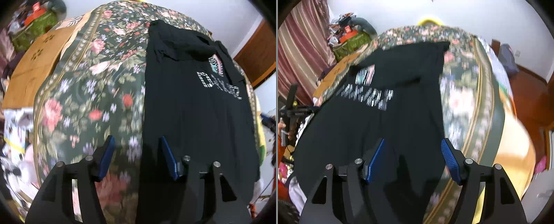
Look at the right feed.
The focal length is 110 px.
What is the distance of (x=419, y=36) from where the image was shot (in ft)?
1.705

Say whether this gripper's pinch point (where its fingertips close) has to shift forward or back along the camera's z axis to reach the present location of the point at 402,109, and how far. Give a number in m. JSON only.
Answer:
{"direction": "forward", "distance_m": 0.059}

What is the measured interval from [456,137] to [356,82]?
0.877ft

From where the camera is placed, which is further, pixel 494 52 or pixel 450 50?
pixel 494 52

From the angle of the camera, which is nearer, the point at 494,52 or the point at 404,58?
the point at 404,58

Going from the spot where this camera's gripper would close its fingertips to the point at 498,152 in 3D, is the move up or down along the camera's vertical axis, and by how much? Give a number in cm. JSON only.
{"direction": "down", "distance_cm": 2.5}

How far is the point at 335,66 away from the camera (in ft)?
2.381

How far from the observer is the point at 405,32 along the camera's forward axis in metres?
0.542

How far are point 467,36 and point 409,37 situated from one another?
1.138ft

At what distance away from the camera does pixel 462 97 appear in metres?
0.180

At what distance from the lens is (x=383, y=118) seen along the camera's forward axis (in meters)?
0.184

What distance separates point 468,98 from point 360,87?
24.1cm

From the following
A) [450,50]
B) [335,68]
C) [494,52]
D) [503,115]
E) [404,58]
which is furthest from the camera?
[335,68]

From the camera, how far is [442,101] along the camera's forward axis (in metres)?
0.191

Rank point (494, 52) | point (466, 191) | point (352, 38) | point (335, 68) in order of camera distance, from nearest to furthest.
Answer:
point (466, 191) → point (494, 52) → point (335, 68) → point (352, 38)

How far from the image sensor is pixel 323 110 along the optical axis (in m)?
0.217

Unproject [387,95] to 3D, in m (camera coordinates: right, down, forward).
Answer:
(-0.049, -0.039, 0.207)

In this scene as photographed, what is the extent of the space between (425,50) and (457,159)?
282mm

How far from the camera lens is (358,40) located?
1146mm

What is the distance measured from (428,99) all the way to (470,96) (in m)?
0.080

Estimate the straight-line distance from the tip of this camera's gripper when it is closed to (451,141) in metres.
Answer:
0.072

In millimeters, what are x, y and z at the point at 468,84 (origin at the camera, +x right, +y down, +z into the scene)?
(111, -60, 187)

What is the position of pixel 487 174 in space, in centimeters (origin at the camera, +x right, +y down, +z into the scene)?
(5.7, 4.5, 5.6)

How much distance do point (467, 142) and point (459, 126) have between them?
0.031 m

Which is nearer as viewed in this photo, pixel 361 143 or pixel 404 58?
pixel 361 143

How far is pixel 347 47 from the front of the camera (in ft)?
3.624

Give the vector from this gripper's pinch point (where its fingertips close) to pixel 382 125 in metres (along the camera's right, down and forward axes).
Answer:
(-0.053, -0.018, 0.049)
